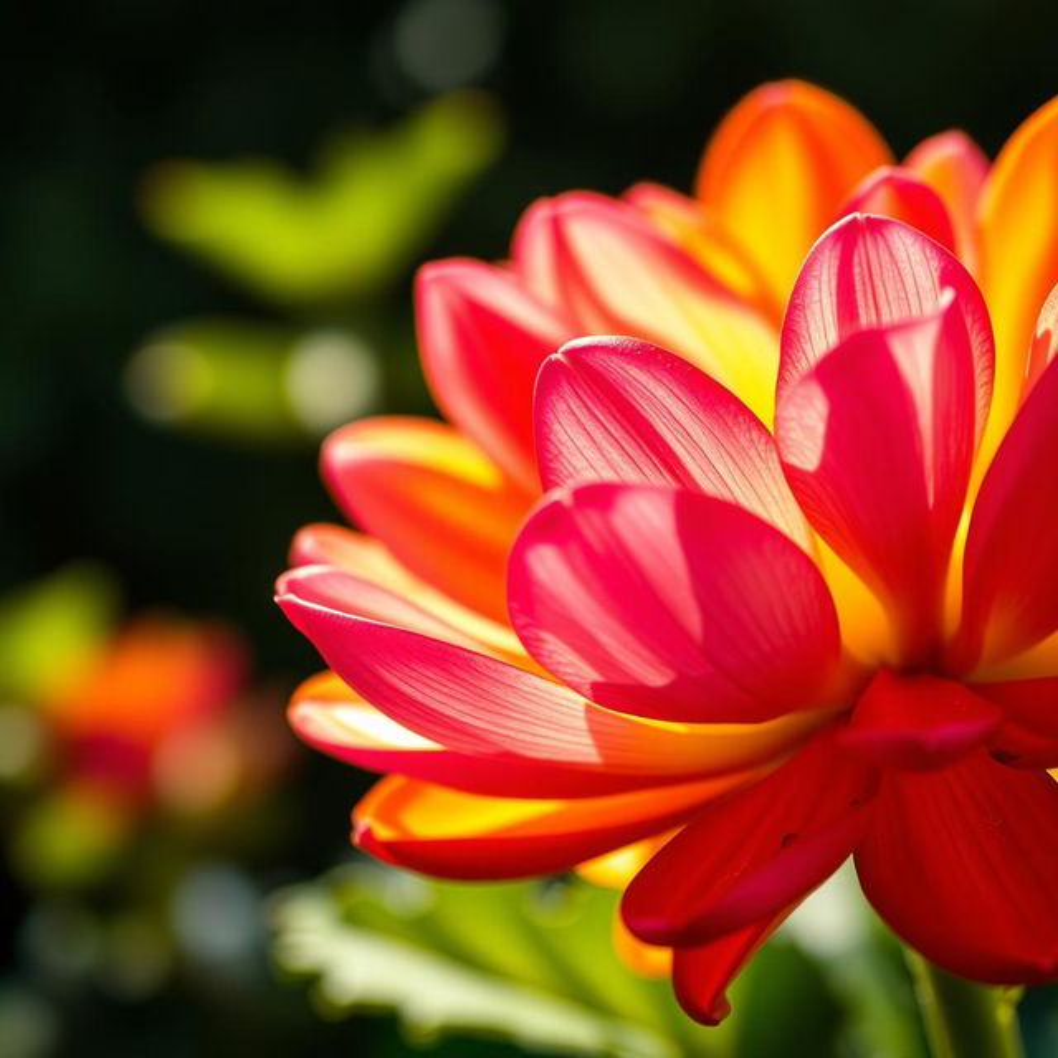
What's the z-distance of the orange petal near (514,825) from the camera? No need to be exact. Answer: 11 inches
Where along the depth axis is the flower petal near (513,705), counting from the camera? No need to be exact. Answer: 11 inches
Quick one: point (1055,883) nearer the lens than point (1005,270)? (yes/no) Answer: yes
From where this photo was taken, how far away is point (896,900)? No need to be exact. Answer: 10 inches
